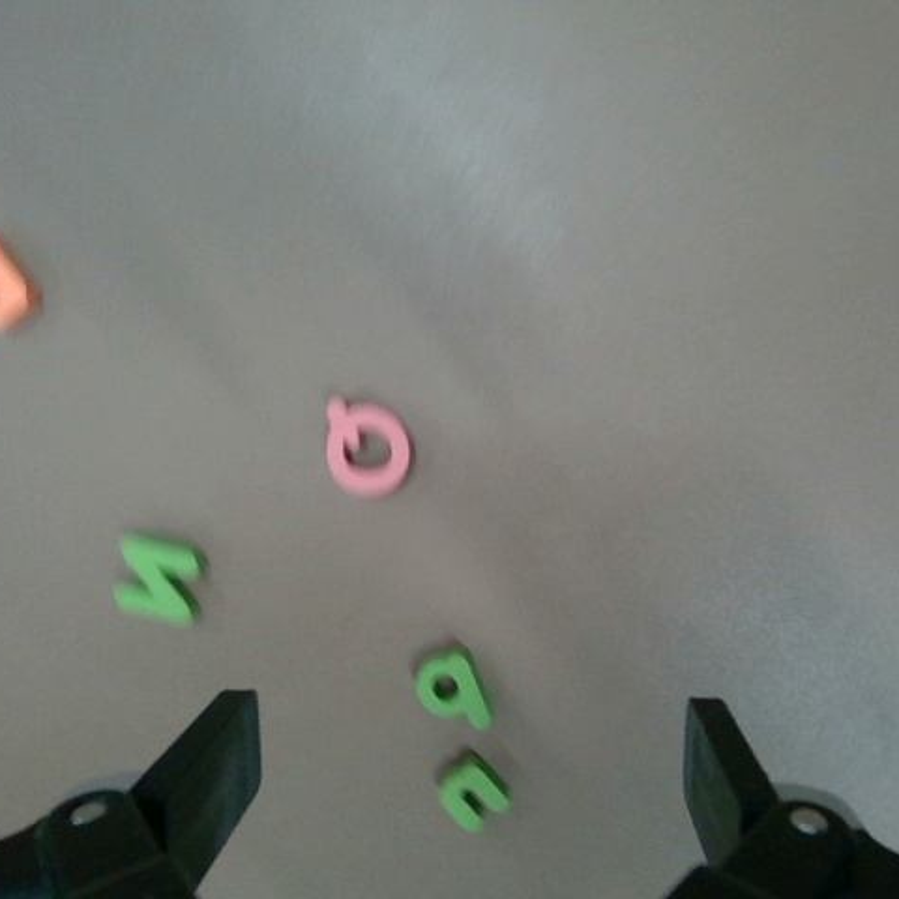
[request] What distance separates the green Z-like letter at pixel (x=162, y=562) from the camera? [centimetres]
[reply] Depth: 29 centimetres.
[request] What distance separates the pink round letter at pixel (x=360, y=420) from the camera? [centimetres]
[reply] Depth: 28 centimetres.
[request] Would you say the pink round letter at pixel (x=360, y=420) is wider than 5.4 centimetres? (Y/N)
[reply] N.
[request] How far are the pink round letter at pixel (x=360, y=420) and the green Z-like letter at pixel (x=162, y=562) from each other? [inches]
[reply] About 4 inches apart.
